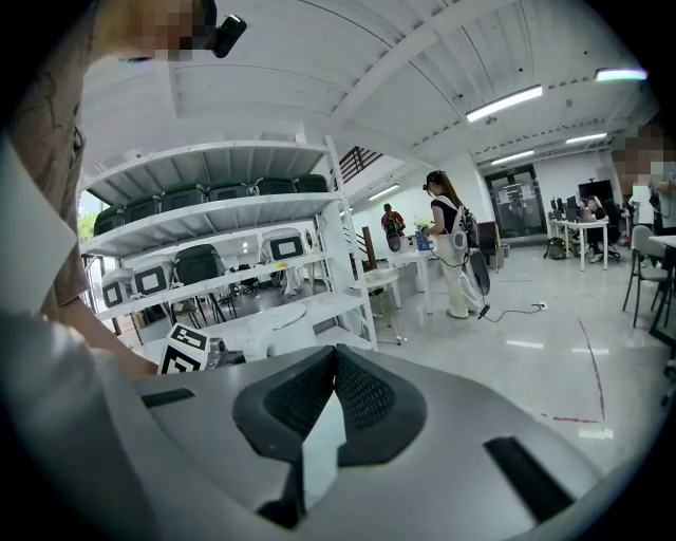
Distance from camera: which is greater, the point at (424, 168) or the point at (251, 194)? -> the point at (424, 168)
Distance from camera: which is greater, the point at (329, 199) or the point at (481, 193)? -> the point at (481, 193)
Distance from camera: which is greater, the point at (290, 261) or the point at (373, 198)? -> the point at (373, 198)
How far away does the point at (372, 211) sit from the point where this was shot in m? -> 5.65 m
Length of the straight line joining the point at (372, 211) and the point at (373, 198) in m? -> 0.54 m
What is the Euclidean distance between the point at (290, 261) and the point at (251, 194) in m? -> 0.57 m
